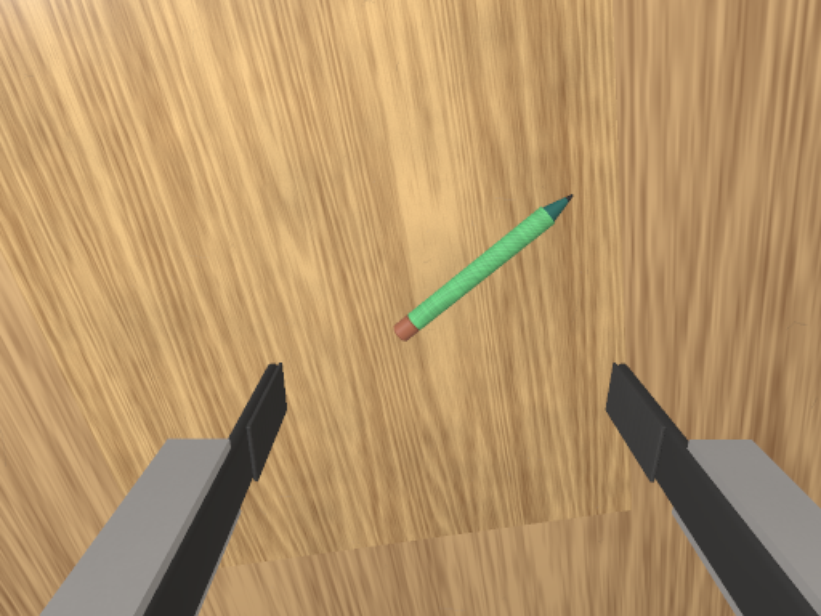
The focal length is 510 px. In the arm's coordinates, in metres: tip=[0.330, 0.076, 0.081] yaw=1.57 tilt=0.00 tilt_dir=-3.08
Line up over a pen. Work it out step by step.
Pen: at (480, 268)
Going straight down, the gripper lands at: (432, 263)
Gap right in the image ≈ 0.023 m
Gap up in the image ≈ 0.001 m
Image right, in the arm's axes = (cos(yaw), sin(yaw)) = (cos(1.57), sin(1.57)) = (0.001, 1.000)
Image up, in the arm's axes = (-sin(yaw), cos(yaw)) = (-1.000, 0.001)
Move = gap right * image right + gap up * image up = 0.023 * (0.001, 1.000) + 0.001 * (-1.000, 0.001) = (-0.001, 0.023) m
Goal = tip + move = (0.330, 0.076) + (-0.001, 0.023) = (0.329, 0.099) m
Length of the move = sqrt((-0.001)^2 + 0.023^2) = 0.023 m
Lined up before the move (within 0.02 m)? 0.023 >= 0.02, so no
